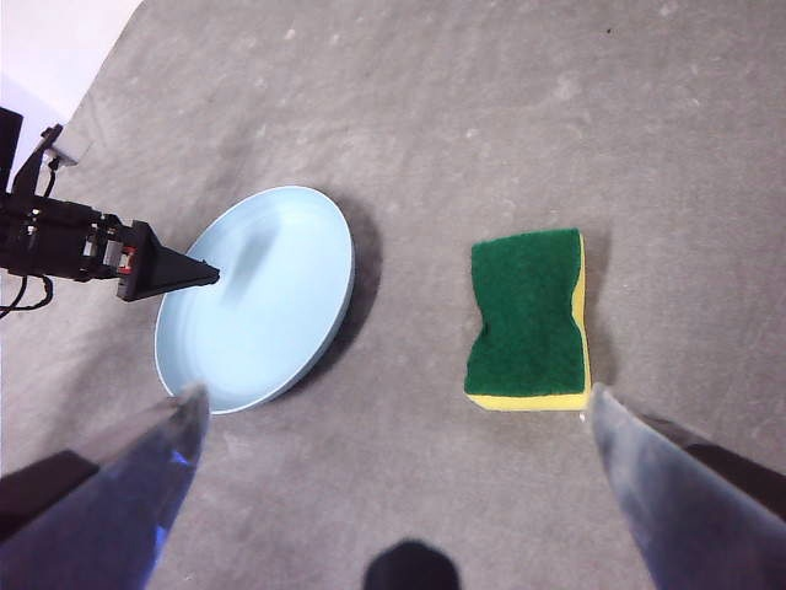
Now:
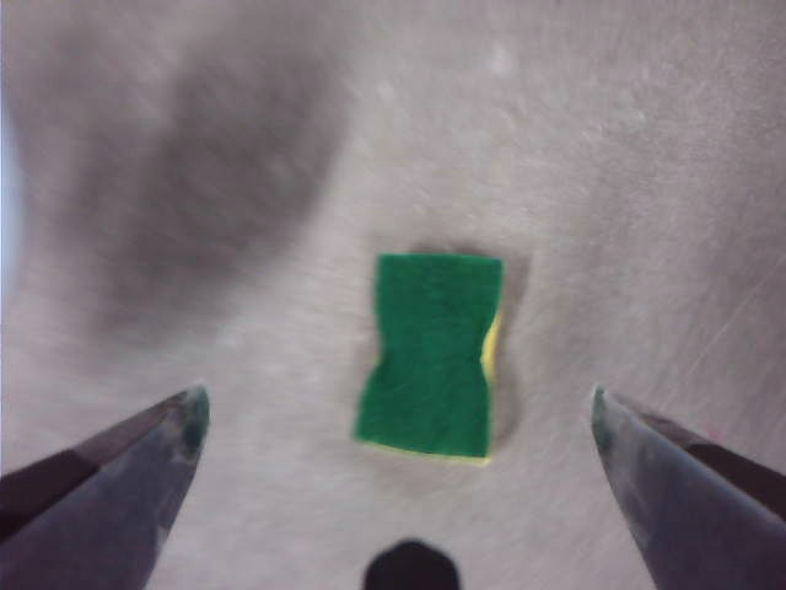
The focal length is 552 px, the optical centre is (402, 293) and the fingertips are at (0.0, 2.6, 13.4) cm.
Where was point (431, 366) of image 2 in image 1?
[524, 323]
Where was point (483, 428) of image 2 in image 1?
[578, 365]
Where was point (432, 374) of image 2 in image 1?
[527, 329]
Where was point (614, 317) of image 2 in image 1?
[697, 269]
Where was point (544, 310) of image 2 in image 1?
[629, 274]
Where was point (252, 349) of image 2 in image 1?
[379, 347]
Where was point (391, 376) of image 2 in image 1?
[491, 338]
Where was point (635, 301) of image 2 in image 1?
[714, 252]
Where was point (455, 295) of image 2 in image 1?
[539, 262]
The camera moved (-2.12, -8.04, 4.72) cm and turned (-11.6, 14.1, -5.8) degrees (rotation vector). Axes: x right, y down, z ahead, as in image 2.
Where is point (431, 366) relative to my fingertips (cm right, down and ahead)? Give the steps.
In image 1: (524, 323)
Lens distortion: small
Corrected for the turn = (524, 323) rotated by (11.6, -14.1, 5.8) degrees = (388, 216)
Shift in y = 216 - 366 = -150 px
Pixels from centre = 216 - 293 = -77 px
Depth = (focal length * move down - pixels from centre * move ahead) / shift = (552 * (-8.04) - (-77) * 4.72) / (-150) = (-4438.08 - (-363.44)) / (-150) = -4074.64 / (-150) = 27.2 cm
Right of the camera = (x - centre x) * depth / focal length = (431 - 402) * 27.2 / 552 = 1.4 cm
Down from the camera = (y - centre y) * depth / focal length = (366 - 293) * 27.2 / 552 = 3.6 cm
Offset = (right, down, depth) - fingertips = (1.4, 3.6, 27.2) - (0.0, 2.6, 13.4) = (1.4, 1.0, 13.8) cm
Would closing now pinch that exact spot? no
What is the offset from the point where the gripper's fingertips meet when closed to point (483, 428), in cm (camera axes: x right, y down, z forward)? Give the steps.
In image 1: (578, 365)
Lens distortion: small
Corrected for the turn = (578, 365) rotated by (11.6, -14.1, 5.8) degrees = (433, 262)
Shift in y = 262 - 428 = -166 px
Pixels from centre = 262 - 293 = -31 px
Depth = (focal length * move down - pixels from centre * move ahead) / shift = (552 * (-8.04) - (-31) * 4.72) / (-166) = (-4438.08 - (-146.32)) / (-166) = -4291.76 / (-166) = 25.9 cm
Right of the camera = (x - centre x) * depth / focal length = (483 - 402) * 25.9 / 552 = 3.8 cm
Down from the camera = (y - centre y) * depth / focal length = (428 - 293) * 25.9 / 552 = 6.3 cm
Offset = (right, down, depth) - fingertips = (3.8, 6.3, 25.9) - (0.0, 2.6, 13.4) = (3.8, 3.7, 12.5) cm
Would closing now pinch that exact spot? no
